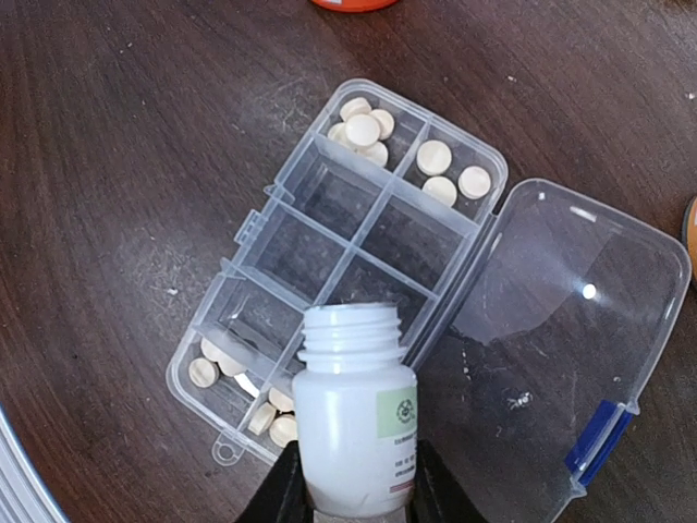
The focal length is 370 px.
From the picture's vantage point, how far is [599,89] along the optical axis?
0.128 metres

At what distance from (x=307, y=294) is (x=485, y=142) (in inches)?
3.41

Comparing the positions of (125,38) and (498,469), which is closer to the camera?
(498,469)

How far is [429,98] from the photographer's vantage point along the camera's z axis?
0.132m

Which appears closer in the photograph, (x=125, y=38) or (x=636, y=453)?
(x=636, y=453)

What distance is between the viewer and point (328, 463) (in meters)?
0.070

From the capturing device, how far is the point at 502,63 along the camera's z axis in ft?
0.432

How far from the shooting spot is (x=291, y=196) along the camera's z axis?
0.122m

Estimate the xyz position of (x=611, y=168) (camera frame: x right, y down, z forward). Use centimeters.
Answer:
(10.7, -3.8, 12.5)

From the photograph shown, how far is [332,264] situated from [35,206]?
164mm

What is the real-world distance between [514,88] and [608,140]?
0.047 meters

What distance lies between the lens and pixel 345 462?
6.9cm

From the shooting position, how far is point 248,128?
0.448ft

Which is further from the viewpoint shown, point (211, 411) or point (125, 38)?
point (125, 38)

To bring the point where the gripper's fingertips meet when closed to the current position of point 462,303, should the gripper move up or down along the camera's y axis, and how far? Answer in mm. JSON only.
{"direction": "up", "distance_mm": 39}

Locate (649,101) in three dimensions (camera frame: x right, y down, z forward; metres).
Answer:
(0.141, -0.075, 0.126)

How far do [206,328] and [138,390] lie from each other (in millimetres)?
52

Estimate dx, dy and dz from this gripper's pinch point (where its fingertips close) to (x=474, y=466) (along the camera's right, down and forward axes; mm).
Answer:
(44, 24, 28)

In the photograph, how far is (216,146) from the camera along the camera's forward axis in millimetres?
137

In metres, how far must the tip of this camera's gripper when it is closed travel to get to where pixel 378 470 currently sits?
0.026

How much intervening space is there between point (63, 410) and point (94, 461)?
0.030 meters

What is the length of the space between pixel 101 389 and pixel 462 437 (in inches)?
6.06

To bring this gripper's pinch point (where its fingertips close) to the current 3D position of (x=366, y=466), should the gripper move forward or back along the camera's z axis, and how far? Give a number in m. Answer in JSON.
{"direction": "back", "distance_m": 0.024}

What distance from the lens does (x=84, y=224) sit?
0.457ft

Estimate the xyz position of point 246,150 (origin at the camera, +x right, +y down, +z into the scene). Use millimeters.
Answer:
(-42, -42, 136)
